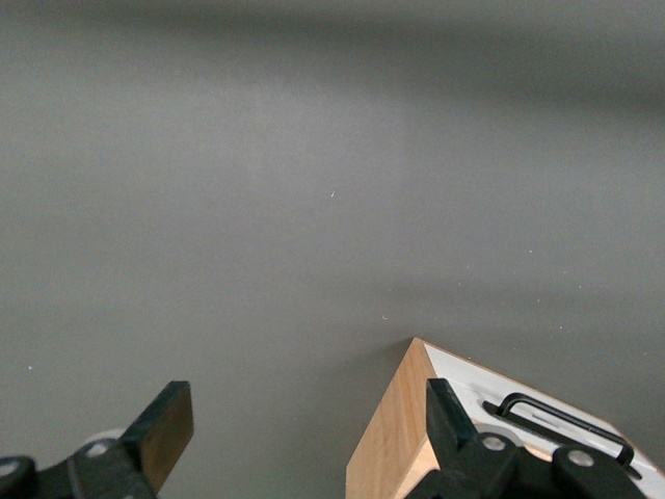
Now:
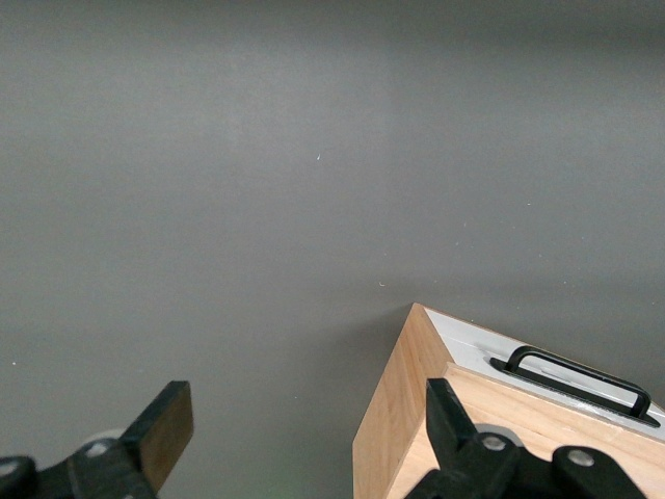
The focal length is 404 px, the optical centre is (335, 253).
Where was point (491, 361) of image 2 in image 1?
[484, 404]
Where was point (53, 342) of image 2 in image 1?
[67, 350]
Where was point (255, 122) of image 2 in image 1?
[274, 157]
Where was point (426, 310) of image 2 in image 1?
[425, 345]
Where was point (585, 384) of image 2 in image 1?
[573, 431]
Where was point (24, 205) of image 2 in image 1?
[51, 220]
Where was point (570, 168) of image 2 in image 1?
[572, 220]
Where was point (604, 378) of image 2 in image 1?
[590, 429]
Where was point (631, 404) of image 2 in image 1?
[616, 454]
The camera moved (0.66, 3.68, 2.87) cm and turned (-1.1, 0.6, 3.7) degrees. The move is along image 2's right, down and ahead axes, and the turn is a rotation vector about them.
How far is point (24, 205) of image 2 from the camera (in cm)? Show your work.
In image 1: (51, 220)
Lens distortion: small
Without the rotation = (51, 220) rotated by (1.1, -0.6, -3.7) degrees = (42, 231)
Parallax in y = 231 - 205 = 26 px
Pixels from centre = 231 - 253 = -22 px
Depth = (focal length * move down - pixels from centre * move ahead) / parallax = (404 * 3.68 - (-22) * 2.87) / 26 = (1486.72 - (-63.14)) / 26 = 1549.86 / 26 = 59.6 cm
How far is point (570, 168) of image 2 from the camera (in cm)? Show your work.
In image 1: (572, 220)
Lens distortion: small
Without the rotation = (572, 220) rotated by (1.1, -0.6, -3.7) degrees = (564, 197)
Parallax in y = 197 - 168 = 29 px
Pixels from centre = 197 - 253 = -56 px
Depth = (focal length * move down - pixels from centre * move ahead) / parallax = (404 * 3.68 - (-56) * 2.87) / 29 = (1486.72 - (-160.72)) / 29 = 1647.44 / 29 = 56.8 cm
